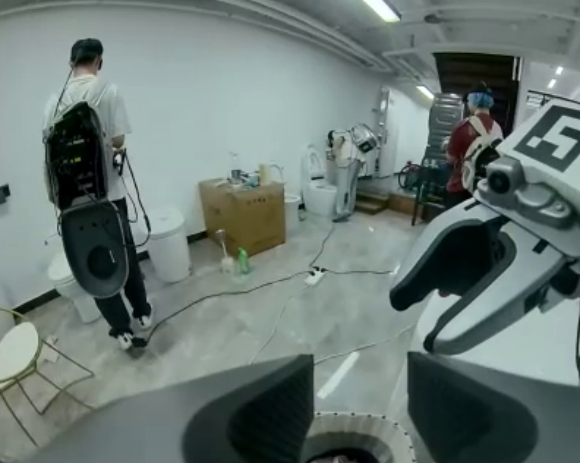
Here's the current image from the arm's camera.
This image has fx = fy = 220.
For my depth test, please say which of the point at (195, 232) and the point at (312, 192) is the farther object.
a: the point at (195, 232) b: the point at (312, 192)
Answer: b
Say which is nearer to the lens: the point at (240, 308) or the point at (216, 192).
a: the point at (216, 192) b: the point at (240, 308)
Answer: b
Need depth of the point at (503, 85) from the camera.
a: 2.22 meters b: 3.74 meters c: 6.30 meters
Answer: a
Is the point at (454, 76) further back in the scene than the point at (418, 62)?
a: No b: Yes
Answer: a
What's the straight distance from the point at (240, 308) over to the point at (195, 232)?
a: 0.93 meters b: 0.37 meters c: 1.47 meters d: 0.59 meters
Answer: c
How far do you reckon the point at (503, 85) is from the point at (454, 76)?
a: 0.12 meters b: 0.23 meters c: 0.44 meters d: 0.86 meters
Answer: d
